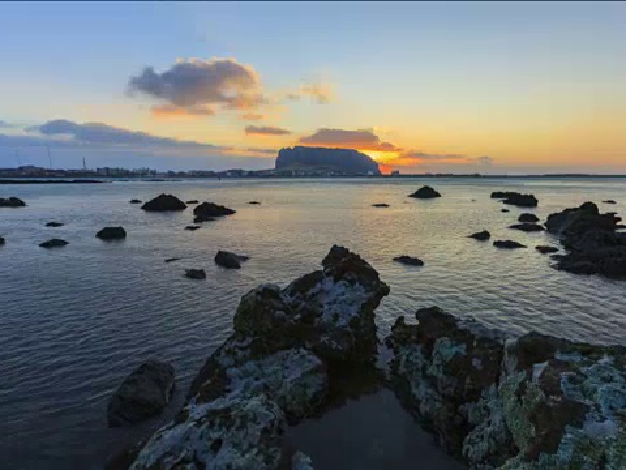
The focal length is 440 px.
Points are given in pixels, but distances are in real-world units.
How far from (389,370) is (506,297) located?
1675 centimetres

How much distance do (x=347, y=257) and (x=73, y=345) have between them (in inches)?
626

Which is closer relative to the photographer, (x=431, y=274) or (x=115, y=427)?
(x=115, y=427)

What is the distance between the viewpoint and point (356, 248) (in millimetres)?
55992

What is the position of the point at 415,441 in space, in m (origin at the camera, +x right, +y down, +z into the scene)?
(3.77, 7.60, 15.77)

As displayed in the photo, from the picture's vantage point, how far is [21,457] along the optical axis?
15671mm

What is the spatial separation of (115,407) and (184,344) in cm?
730

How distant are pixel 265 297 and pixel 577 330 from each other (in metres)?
19.8

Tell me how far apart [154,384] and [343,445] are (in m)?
8.72

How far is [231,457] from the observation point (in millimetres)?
11936

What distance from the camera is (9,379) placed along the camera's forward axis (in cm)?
2117

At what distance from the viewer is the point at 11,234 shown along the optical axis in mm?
68168

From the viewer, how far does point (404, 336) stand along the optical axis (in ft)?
69.0

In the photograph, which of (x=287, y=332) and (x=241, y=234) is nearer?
(x=287, y=332)

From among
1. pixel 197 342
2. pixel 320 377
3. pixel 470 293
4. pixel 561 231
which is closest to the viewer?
pixel 320 377

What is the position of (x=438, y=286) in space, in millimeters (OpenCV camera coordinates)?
(10759, 4410, 36483)

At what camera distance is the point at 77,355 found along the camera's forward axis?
23.6 m

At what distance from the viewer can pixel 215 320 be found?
94.4 feet

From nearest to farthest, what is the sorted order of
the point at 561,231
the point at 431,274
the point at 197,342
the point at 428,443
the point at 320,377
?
1. the point at 428,443
2. the point at 320,377
3. the point at 197,342
4. the point at 431,274
5. the point at 561,231

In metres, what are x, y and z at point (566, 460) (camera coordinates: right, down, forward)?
(5.23, 4.64, 8.64)

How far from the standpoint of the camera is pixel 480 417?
1493 cm

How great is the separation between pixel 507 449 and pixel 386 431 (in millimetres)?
5295

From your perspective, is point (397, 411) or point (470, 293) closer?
point (397, 411)
